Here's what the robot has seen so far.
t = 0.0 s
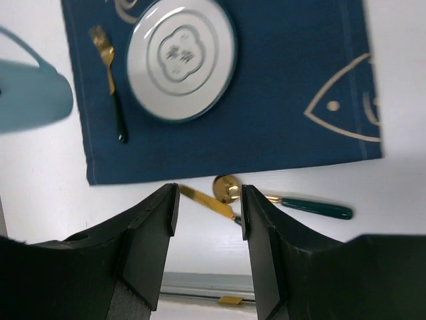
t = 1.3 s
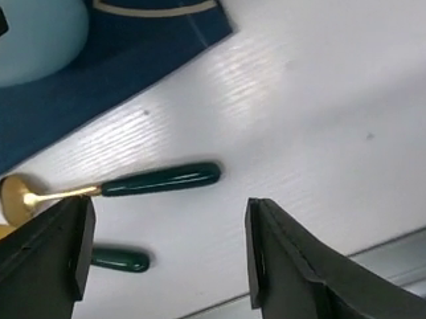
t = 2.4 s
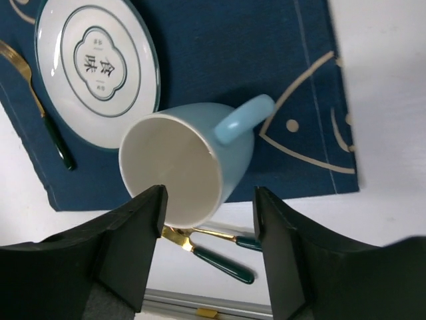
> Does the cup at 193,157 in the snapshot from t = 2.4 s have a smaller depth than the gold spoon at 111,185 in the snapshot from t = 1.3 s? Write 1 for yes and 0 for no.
1
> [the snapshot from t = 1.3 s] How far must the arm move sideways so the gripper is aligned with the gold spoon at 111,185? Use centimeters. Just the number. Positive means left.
4.6
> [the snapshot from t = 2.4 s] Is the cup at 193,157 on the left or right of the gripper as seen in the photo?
left
